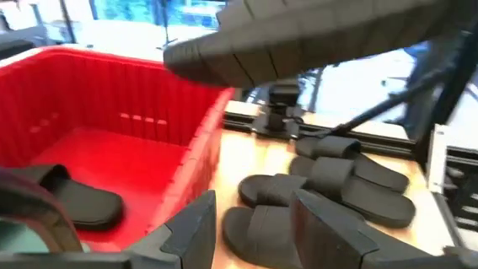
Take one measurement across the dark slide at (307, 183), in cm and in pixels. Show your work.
Physical size ≈ 30.6 cm
Edge pixels: (252, 175), (408, 199)
Size in the image = √((408 − 252)² + (199 − 175)²) = 158 px
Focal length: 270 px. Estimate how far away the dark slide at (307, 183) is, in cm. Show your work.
Depth = focal length × physical size / size in the image = 270 × 30.6 / 158 = 52.3 cm
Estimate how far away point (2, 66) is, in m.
0.501
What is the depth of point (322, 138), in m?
0.666
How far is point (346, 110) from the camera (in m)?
2.700
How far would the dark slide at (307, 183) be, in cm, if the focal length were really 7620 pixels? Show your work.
Depth = focal length × physical size / size in the image = 7620 × 30.6 / 158 = 1475.8 cm
